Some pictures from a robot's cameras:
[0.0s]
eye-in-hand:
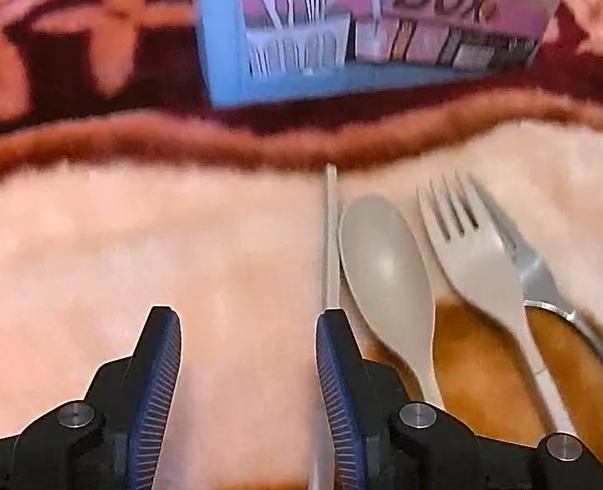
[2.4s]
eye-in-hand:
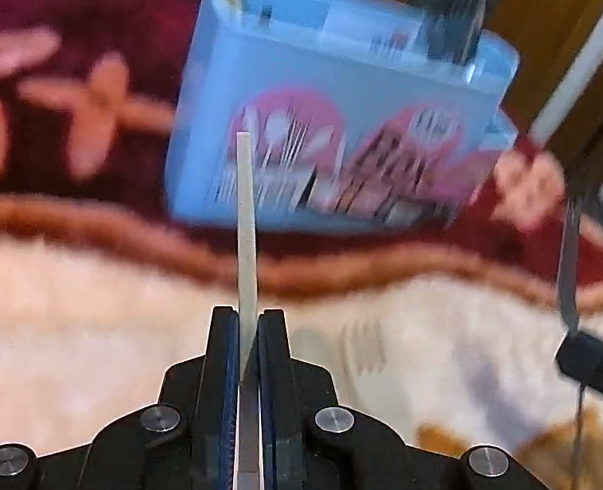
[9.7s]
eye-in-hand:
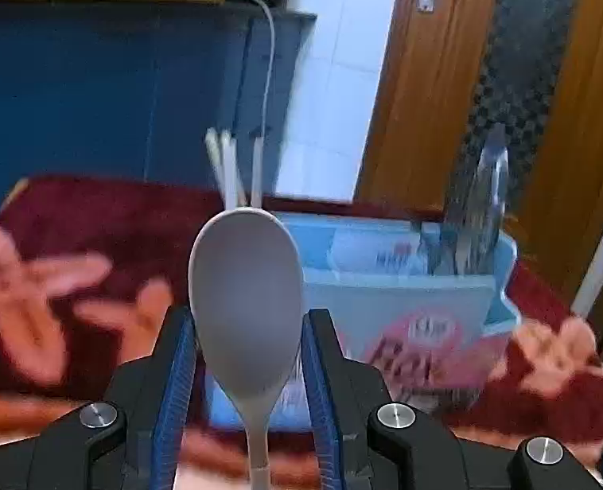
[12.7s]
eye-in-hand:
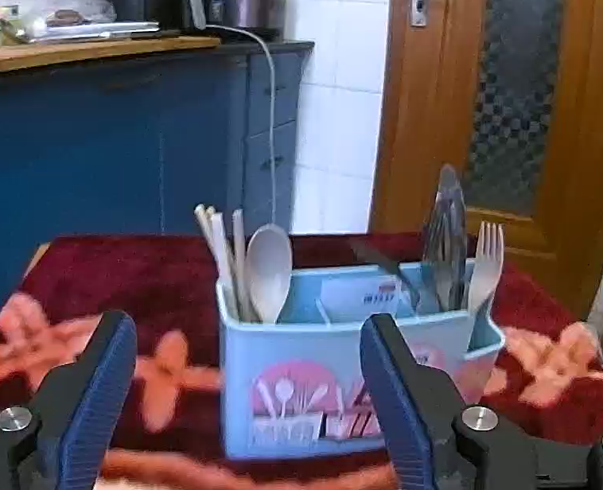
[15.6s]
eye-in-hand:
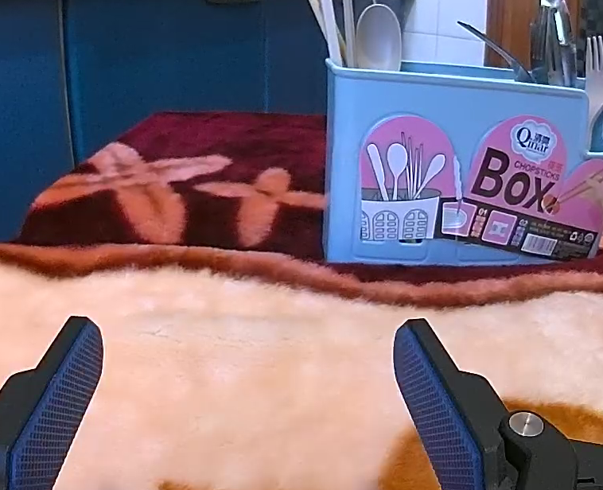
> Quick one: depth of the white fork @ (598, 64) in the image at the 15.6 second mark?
~27.2 cm
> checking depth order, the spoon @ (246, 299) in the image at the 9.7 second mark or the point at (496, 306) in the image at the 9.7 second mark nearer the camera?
the spoon @ (246, 299) in the image at the 9.7 second mark
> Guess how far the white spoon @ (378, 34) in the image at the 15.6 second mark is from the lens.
~26.9 cm
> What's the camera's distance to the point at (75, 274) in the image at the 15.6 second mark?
~24.2 cm
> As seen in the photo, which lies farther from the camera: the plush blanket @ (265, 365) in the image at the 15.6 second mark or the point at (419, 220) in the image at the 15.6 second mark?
the point at (419, 220) in the image at the 15.6 second mark
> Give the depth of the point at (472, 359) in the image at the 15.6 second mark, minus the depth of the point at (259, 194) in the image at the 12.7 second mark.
-131.6 cm
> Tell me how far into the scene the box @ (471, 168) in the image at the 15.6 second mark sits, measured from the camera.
~24.9 cm
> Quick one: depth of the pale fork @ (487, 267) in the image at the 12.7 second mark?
~33.6 cm
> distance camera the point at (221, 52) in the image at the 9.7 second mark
~110.7 cm
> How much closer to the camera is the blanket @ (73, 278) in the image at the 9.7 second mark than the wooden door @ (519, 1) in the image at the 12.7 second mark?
87.8 cm
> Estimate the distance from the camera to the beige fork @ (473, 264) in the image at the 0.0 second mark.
~16.6 cm
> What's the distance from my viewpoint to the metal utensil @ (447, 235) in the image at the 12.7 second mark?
~31.6 cm
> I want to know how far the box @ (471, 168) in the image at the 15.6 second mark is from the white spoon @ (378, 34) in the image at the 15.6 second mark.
~9.6 cm
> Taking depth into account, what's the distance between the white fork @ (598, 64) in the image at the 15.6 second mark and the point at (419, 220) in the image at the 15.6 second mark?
~17.3 cm
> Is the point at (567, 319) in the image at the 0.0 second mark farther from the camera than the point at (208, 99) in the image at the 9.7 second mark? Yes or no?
no
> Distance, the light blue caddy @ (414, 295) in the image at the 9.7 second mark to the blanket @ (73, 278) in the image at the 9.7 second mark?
~25.0 cm
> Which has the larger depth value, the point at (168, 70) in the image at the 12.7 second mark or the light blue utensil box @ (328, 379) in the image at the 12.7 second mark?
the point at (168, 70) in the image at the 12.7 second mark
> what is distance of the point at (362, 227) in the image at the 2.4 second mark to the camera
~27.5 cm
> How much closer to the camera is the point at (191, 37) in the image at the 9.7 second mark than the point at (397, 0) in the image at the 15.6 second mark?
45.5 cm
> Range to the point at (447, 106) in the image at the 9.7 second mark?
~139.4 cm
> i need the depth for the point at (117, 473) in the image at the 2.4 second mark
~6.6 cm
